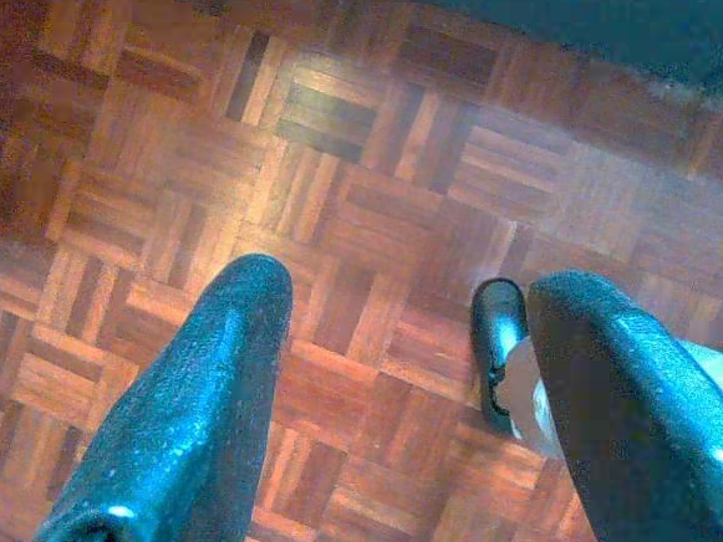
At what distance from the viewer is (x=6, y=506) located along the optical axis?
805 millimetres

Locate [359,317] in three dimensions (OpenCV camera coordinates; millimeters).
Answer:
(-6, 64, 693)

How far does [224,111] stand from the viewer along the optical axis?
2.322 ft

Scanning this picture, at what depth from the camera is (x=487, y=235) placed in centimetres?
67.3

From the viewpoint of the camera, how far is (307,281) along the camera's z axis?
70.2cm

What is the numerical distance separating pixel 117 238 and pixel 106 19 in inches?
12.65

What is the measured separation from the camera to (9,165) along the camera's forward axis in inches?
29.72

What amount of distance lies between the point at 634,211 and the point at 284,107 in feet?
1.64

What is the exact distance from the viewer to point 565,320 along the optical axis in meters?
0.09

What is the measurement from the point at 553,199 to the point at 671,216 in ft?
0.52

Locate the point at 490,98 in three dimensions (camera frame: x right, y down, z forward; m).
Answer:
(0.173, -0.233, 0.662)

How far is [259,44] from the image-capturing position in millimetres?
698

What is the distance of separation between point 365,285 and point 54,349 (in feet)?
1.63

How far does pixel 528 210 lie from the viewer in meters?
0.67

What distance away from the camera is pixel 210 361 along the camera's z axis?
65mm

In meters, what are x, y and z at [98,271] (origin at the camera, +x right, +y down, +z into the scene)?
(-0.392, 0.001, 0.744)

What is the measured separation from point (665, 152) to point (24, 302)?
3.141 feet

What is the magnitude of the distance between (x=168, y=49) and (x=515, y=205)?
0.54 metres
